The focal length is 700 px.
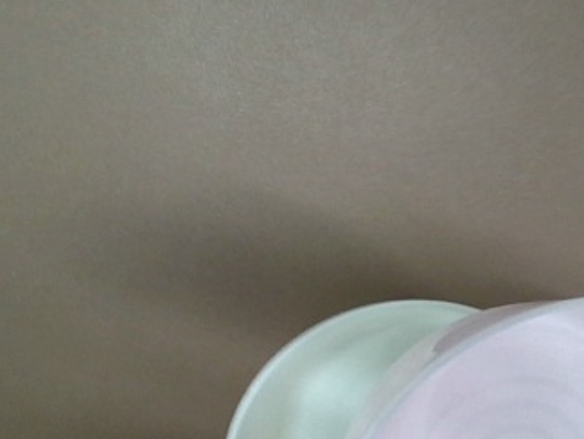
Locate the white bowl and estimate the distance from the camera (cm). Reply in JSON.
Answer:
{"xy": [304, 416], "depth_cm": 23.1}

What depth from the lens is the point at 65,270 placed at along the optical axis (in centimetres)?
26.2

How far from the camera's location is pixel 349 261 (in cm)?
24.9

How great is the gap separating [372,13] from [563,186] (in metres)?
0.089

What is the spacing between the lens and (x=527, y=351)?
19.3 cm

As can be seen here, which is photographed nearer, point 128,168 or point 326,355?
point 326,355

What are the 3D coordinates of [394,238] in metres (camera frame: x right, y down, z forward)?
(0.037, 0.007, 0.247)

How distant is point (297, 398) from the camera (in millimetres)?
231

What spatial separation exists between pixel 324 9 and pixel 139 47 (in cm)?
6.5

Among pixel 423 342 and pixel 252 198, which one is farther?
pixel 252 198

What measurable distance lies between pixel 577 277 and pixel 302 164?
107mm

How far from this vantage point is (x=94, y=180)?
0.257m

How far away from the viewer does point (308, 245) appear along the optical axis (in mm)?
250

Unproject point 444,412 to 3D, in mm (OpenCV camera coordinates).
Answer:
(45, 57, 198)

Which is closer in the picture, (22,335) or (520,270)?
(520,270)

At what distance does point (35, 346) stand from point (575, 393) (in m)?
0.192

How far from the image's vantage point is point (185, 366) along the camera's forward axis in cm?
26.0

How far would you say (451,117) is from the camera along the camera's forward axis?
0.240 meters
